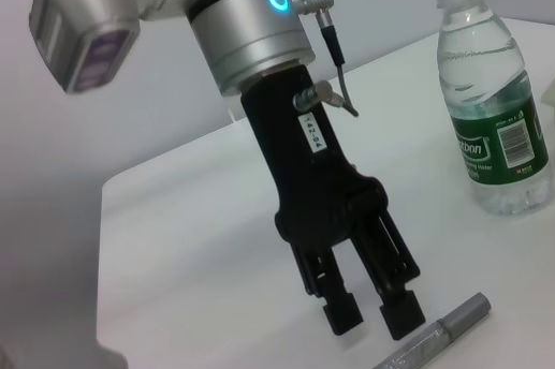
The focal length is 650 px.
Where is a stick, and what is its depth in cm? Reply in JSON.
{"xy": [434, 336], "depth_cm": 37.1}
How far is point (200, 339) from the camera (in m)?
0.466
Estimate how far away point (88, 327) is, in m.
0.959
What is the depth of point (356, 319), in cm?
38.4
